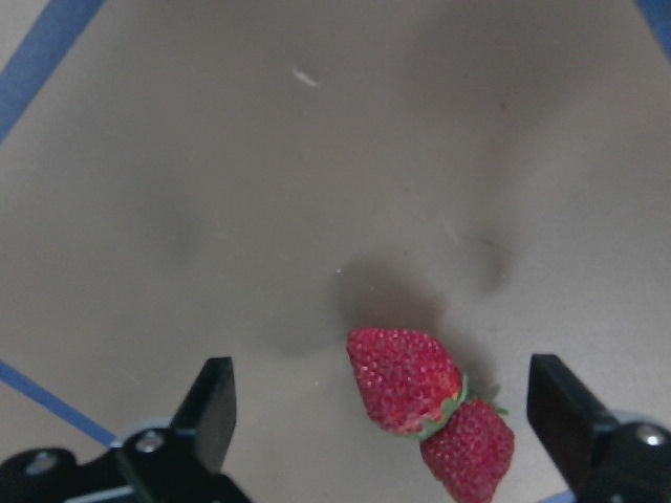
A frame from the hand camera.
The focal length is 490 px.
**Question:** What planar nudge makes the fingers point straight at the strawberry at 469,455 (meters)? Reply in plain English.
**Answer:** The sideways and vertical offset from the gripper's axis to the strawberry at 469,455 is 0.028 metres to the right and 0.024 metres down.

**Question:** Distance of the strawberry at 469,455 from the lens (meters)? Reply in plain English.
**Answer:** The z-distance from the camera to the strawberry at 469,455 is 0.153 metres.

